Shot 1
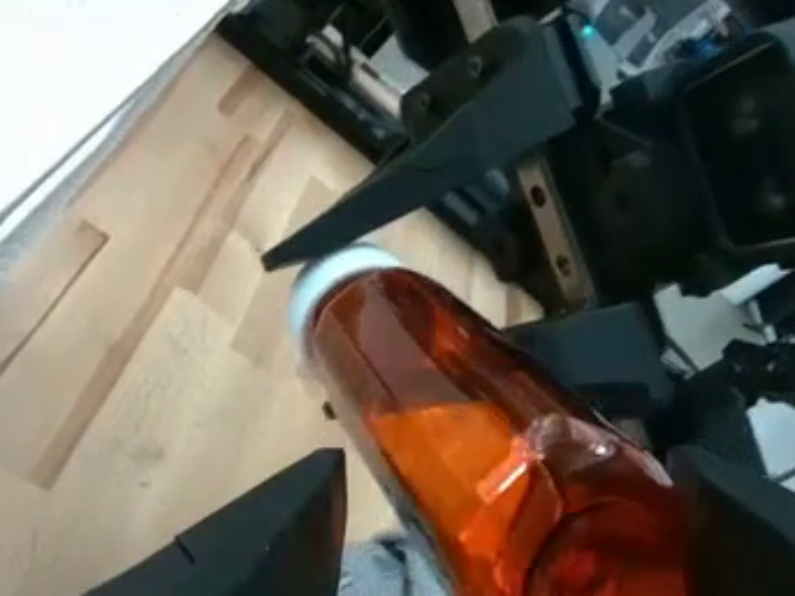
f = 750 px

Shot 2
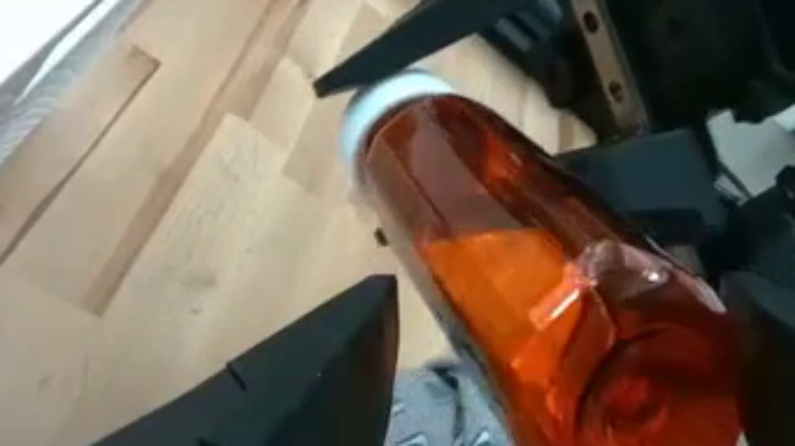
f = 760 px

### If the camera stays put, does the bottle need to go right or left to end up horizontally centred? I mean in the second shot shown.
left

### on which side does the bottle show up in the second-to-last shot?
right

